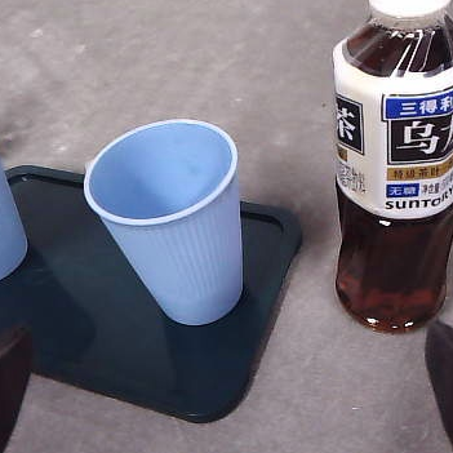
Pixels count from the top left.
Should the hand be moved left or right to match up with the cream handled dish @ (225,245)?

I don't see the cream handled dish anywhere in the frame.

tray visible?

yes

